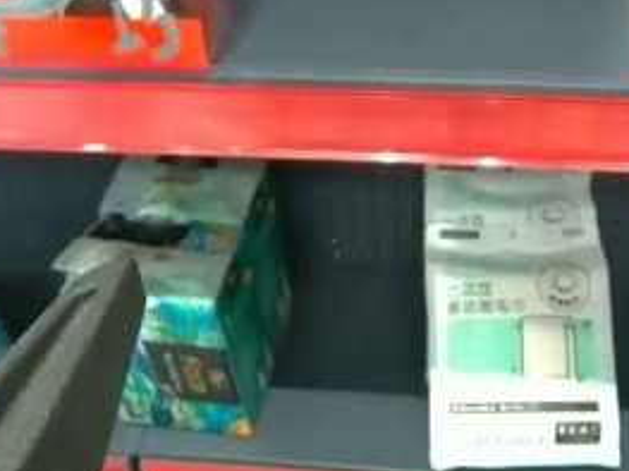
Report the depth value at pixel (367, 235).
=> Looks like 86.8 centimeters.
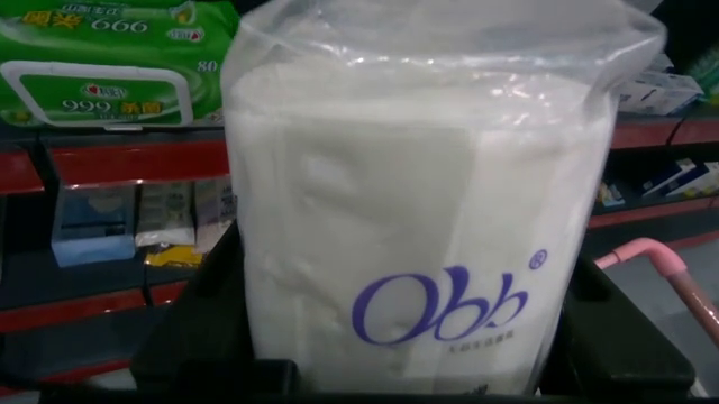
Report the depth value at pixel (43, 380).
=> Looks like 88.1 centimeters.
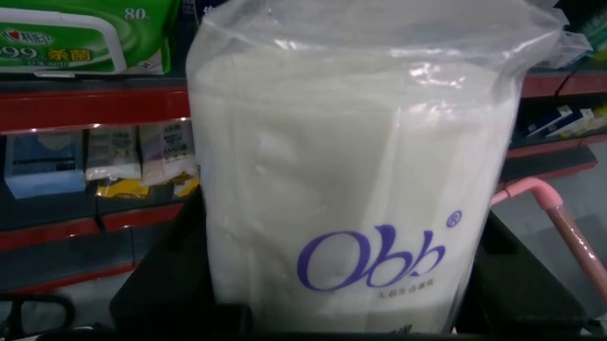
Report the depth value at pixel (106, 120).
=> Looks like 30.9 centimeters.
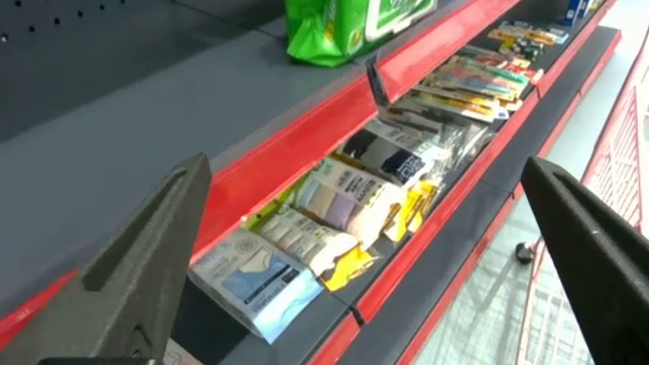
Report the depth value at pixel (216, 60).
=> Looks like 38.5 centimeters.
